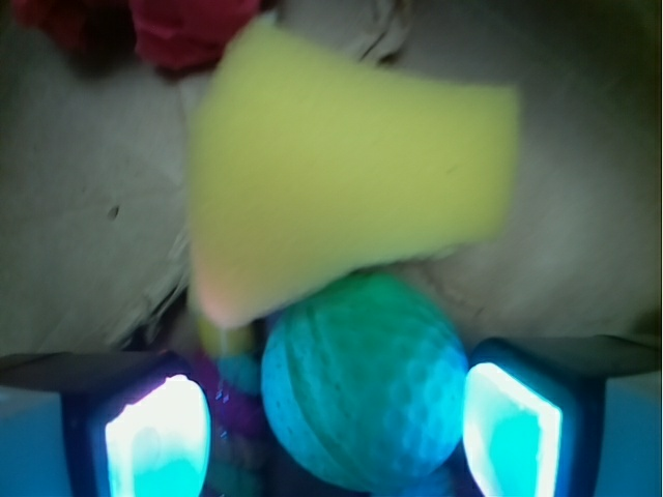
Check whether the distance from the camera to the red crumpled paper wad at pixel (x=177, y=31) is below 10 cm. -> yes
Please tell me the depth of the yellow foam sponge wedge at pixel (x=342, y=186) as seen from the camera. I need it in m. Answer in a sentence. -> The distance between the lens and the yellow foam sponge wedge at pixel (x=342, y=186) is 0.051 m.
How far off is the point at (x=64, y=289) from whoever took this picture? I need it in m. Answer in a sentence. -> From where the picture was taken, the point at (x=64, y=289) is about 0.080 m away.
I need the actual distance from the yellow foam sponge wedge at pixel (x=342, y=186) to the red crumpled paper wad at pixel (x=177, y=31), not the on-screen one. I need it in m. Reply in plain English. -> Straight-line distance, the yellow foam sponge wedge at pixel (x=342, y=186) to the red crumpled paper wad at pixel (x=177, y=31): 0.046 m.
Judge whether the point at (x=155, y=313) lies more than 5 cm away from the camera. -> yes
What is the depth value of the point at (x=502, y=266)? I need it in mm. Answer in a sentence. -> The point at (x=502, y=266) appears at a camera distance of 83 mm.
